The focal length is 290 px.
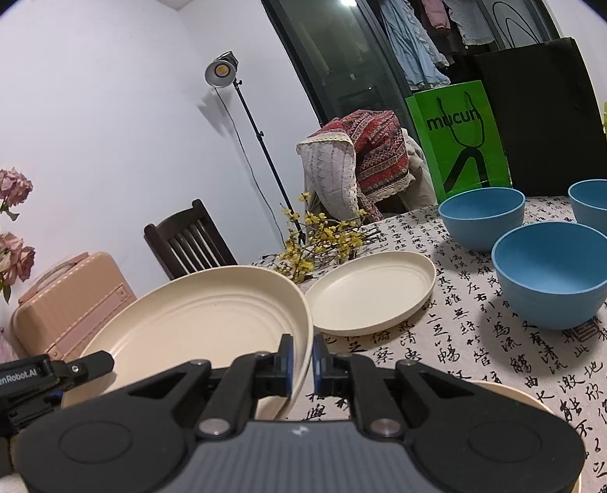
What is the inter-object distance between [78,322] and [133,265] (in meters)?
0.440

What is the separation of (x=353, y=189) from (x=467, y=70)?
2760 mm

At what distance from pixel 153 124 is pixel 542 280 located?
1.500 meters

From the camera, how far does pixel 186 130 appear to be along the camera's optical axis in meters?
1.455

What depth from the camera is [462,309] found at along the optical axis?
0.315 metres

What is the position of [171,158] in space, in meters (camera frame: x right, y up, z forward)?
(-0.633, 0.435, 1.259)

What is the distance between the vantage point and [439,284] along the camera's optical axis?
1.257ft

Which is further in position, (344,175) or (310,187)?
(310,187)

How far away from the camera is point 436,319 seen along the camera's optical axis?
0.322 metres

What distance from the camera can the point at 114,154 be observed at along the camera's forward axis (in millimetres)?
904

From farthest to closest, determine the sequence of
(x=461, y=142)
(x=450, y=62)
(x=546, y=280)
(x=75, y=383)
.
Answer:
1. (x=450, y=62)
2. (x=461, y=142)
3. (x=546, y=280)
4. (x=75, y=383)

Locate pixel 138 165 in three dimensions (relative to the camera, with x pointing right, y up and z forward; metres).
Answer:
(-0.670, 0.343, 1.022)

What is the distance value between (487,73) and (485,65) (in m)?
0.020

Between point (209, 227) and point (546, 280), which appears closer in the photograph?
point (546, 280)

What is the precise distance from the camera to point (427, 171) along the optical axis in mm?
1195

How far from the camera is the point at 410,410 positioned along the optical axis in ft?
0.217

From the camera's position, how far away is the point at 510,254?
0.280 meters

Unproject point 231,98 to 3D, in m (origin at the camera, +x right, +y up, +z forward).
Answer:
(-0.468, 0.988, 1.718)

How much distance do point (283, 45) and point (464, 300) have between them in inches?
84.20

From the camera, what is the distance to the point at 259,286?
0.690 ft

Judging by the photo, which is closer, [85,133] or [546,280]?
[546,280]

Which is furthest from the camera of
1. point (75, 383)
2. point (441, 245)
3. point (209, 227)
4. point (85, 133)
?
point (209, 227)

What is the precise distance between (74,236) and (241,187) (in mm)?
1323
